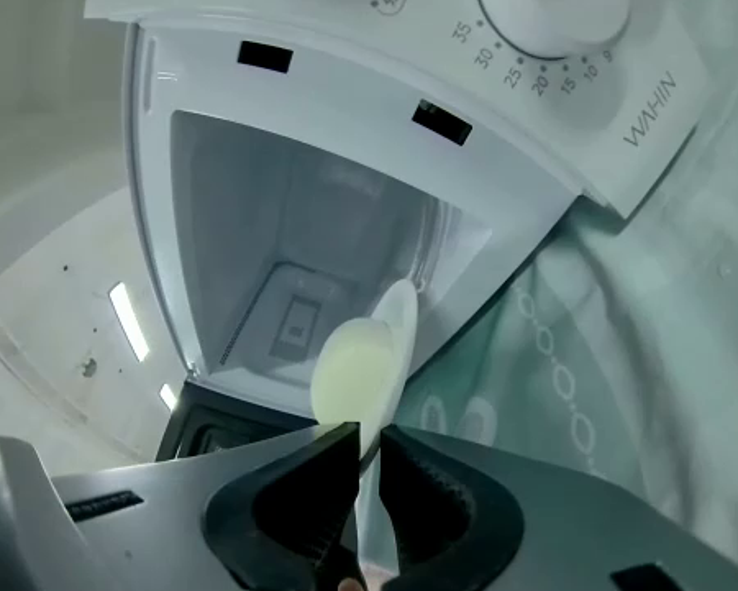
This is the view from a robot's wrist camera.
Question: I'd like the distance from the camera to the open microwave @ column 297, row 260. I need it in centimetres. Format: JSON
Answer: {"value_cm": 46.1}

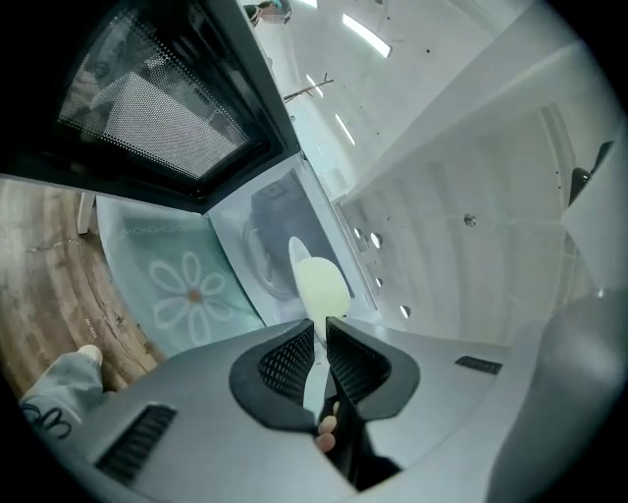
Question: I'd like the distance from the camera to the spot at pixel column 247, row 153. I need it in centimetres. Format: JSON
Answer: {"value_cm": 19.6}

